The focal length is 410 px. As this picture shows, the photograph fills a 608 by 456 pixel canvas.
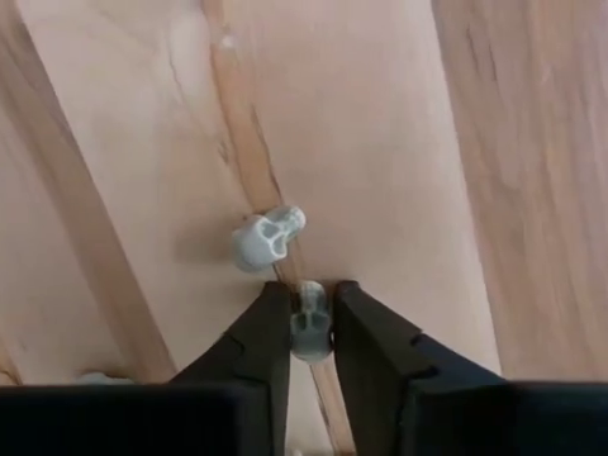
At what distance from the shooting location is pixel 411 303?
109mm

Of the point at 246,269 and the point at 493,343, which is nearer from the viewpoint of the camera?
the point at 246,269

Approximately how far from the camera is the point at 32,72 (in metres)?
0.09

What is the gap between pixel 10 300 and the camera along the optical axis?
0.10 m

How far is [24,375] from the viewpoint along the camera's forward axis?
0.11 metres

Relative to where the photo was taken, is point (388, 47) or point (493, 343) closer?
point (388, 47)

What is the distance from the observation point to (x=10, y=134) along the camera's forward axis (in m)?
0.09

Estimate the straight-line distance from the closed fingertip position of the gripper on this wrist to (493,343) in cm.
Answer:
5.0

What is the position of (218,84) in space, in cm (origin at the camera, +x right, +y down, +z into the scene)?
(-1.9, -3.2, 9.0)

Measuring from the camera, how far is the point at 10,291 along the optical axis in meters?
0.10

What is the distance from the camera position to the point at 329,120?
0.09 metres

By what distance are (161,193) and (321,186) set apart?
0.125ft

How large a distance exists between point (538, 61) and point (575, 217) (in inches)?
1.55

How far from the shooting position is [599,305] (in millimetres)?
113

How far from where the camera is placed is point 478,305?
0.11 meters

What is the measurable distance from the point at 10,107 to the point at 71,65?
0.02m

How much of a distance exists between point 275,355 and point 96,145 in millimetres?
64

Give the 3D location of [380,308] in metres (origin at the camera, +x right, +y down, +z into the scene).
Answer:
(0.016, 0.017, 0.088)

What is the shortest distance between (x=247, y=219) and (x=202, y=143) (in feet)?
0.07

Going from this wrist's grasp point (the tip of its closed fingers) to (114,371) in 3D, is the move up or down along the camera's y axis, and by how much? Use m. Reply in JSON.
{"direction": "down", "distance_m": 0.021}

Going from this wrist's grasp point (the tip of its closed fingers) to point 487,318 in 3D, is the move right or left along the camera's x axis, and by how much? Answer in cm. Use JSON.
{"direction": "right", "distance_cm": 4.5}

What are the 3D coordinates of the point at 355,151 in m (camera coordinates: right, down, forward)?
(0.012, -0.018, 0.097)

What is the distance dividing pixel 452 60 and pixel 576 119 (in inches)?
1.31

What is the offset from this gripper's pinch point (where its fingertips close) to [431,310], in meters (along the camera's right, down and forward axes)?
(0.030, 0.003, 0.000)
